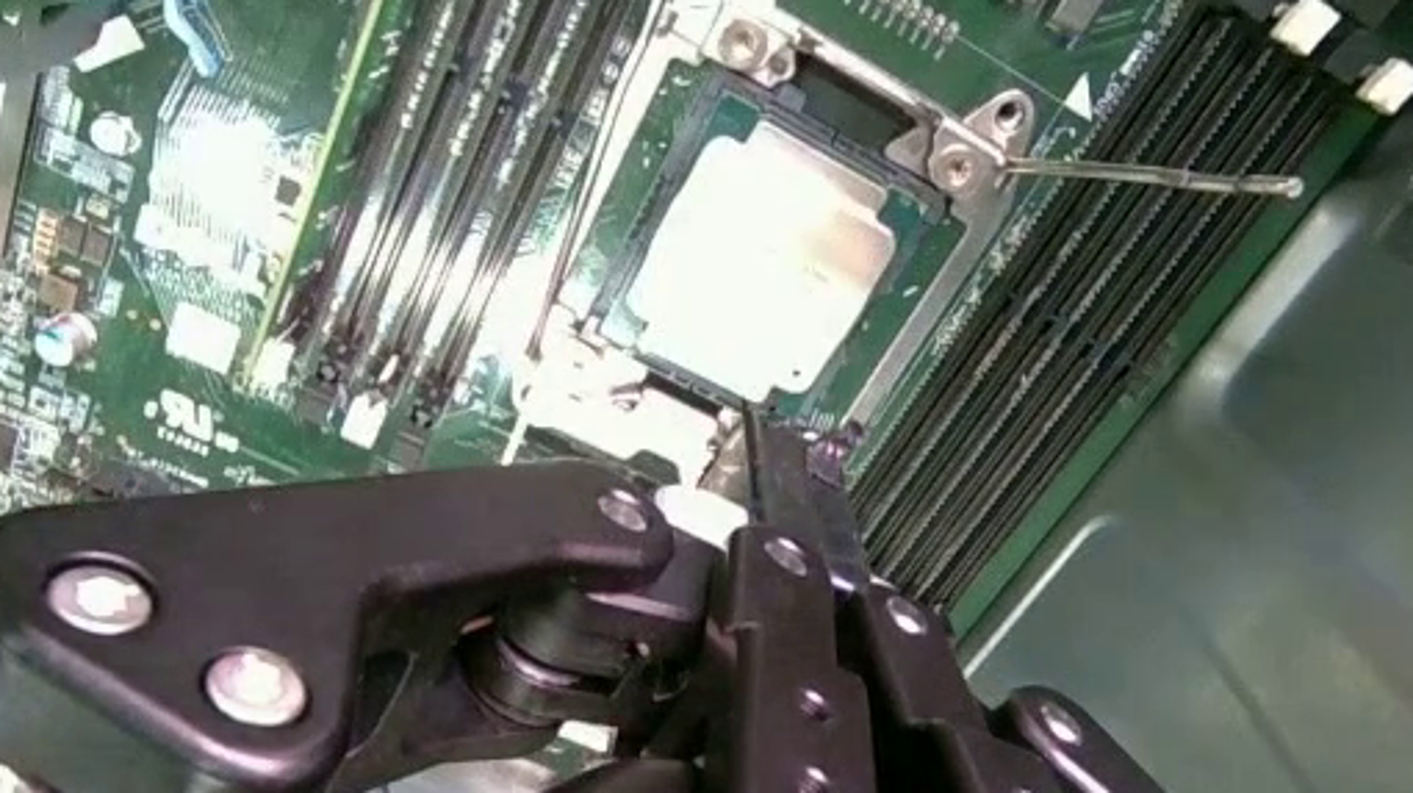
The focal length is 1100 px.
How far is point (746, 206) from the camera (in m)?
0.206
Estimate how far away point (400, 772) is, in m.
0.101
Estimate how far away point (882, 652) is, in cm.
11.7
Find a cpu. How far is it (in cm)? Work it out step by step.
Pixel: (760, 270)
Edge pixels: (699, 373), (823, 160)
Apparent size = sqrt((823 - 699)**2 + (373 - 160)**2) = 246 px
Actual size ~ 4.8 cm
Distance = focal length * actual size / apparent size = 1100 * 4.8 / 246 = 21.5 cm
